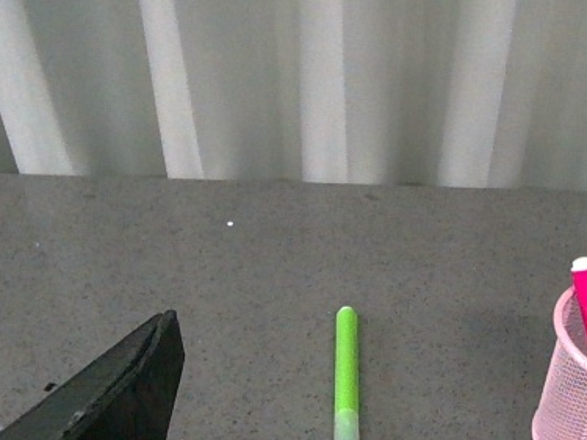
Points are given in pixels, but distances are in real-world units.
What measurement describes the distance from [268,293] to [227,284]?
0.120 feet

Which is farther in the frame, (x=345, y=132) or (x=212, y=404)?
(x=345, y=132)

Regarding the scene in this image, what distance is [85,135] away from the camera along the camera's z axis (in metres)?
0.686

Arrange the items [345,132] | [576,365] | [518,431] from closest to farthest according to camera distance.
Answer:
1. [576,365]
2. [518,431]
3. [345,132]

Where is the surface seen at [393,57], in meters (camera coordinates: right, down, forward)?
(0.098, -0.159, 0.602)

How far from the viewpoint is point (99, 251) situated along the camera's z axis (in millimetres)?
573

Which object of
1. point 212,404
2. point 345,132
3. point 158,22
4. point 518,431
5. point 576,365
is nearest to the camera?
point 576,365

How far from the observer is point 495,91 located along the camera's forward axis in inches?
22.95

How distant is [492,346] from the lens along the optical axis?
45.3cm

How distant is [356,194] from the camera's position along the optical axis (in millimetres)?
645

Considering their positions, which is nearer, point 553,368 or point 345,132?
point 553,368

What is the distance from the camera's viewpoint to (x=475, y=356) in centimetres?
44.4

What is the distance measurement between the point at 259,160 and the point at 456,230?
0.240 metres

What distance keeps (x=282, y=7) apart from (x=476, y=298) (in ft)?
1.093

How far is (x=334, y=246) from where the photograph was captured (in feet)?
1.861

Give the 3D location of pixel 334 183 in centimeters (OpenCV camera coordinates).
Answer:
(4.4, -3.8, 66.5)

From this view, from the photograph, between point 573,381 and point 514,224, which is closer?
point 573,381

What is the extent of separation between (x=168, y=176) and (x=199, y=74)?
0.134 m

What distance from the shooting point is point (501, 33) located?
54.9cm

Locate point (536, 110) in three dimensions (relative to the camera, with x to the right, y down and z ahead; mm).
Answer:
(252, -114, 623)

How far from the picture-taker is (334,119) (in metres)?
0.617

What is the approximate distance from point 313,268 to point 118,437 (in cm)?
46.1

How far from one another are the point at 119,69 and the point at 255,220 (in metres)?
0.221
